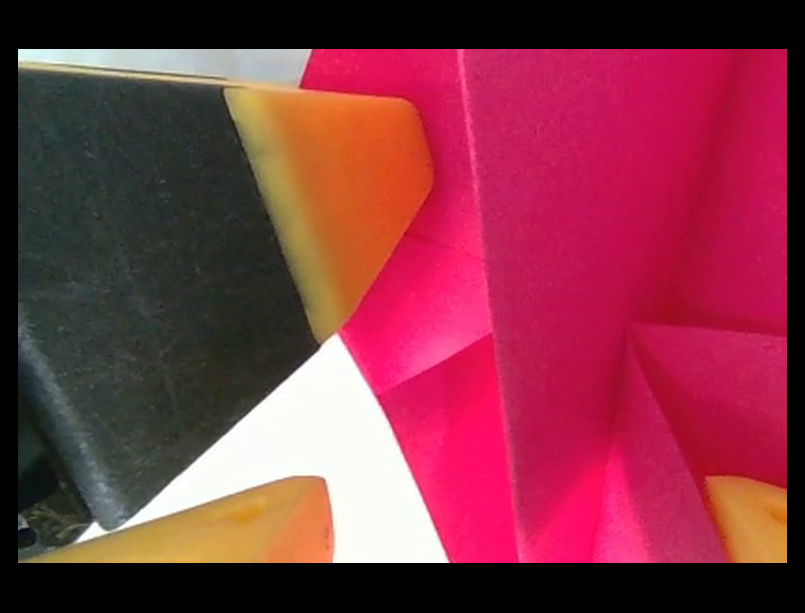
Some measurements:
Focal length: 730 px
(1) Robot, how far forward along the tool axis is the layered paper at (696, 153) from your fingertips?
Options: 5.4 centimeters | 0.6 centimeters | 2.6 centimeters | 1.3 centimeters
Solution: 2.6 centimeters
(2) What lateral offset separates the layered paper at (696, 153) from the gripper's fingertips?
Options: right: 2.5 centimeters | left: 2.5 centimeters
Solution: right: 2.5 centimeters
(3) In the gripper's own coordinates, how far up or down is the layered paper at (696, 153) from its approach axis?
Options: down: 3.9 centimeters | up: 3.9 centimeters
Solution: up: 3.9 centimeters
